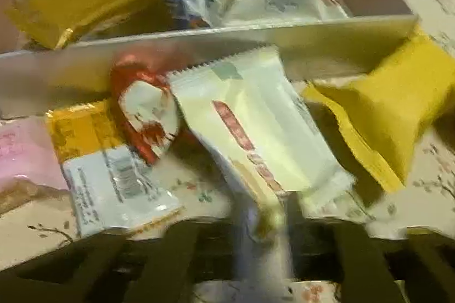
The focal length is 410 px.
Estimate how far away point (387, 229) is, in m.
0.19
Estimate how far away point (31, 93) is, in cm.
18.6
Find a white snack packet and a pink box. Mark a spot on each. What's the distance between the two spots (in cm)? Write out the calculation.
White snack packet: at (240, 104), depth ≈ 19.3 cm
Pink box: at (26, 82), depth ≈ 18.1 cm
Offset in the image plane ≈ 10.9 cm
Depth offset = 19.3 - 18.1 = 1.2 cm
Straight-line distance = √(offset in the image plane² + depth offset²) = √(10.9² + 1.2²) = 11.0 cm
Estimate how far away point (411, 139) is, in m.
0.19
